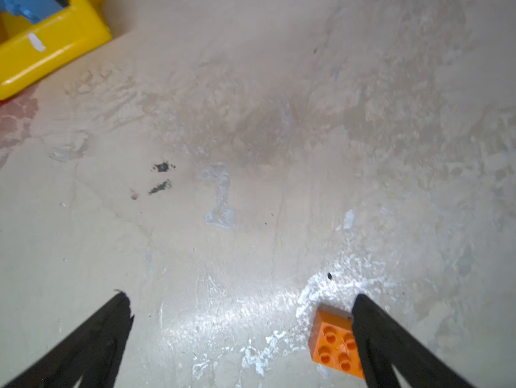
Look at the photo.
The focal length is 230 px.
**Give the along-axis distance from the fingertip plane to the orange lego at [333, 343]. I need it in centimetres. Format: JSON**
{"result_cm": 4.6}

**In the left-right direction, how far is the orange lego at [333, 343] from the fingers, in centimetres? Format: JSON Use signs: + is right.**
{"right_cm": 7.3}

